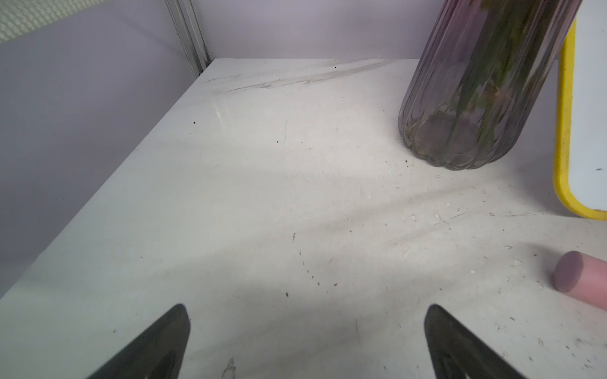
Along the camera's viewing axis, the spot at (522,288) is 150 mm out.
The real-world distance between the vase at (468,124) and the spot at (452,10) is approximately 81 mm.
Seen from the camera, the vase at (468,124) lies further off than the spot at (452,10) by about 30 mm.
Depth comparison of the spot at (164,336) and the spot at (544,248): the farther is the spot at (544,248).
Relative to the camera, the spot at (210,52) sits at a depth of 430 mm.
